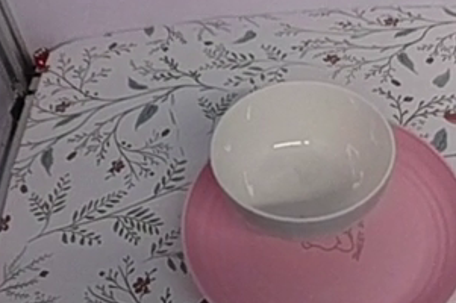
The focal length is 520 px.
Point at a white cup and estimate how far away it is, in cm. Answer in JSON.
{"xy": [300, 153], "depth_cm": 36.5}
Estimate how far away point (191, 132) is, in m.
0.420
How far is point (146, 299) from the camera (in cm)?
33.9
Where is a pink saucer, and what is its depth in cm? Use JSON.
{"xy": [334, 259], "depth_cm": 35.0}
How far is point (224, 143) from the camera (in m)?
0.331
